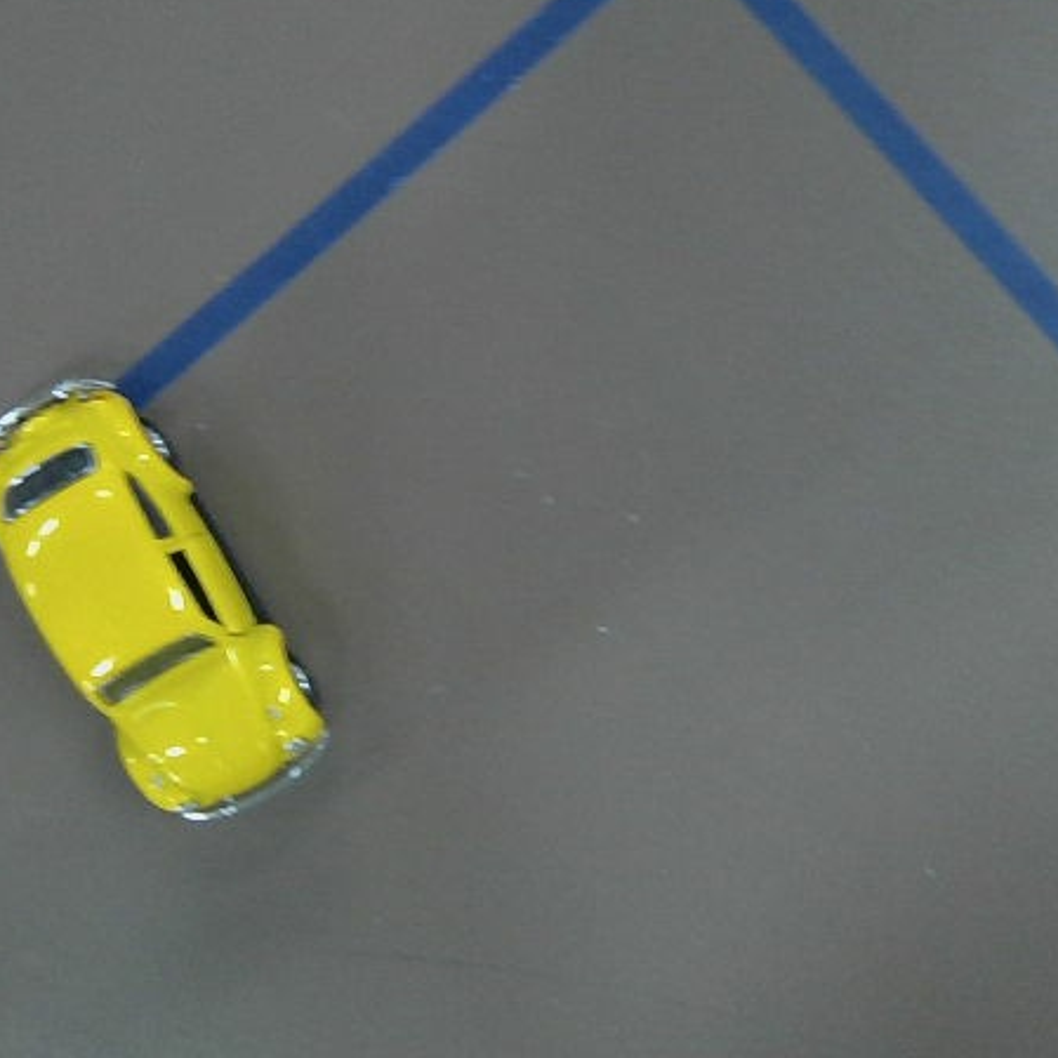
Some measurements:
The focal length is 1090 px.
1. What's the end-to-end length of the yellow beetle toy car? Round it.
4 in.
2. What is the distance between the camera and the yellow beetle toy car? Round it.
9 in.
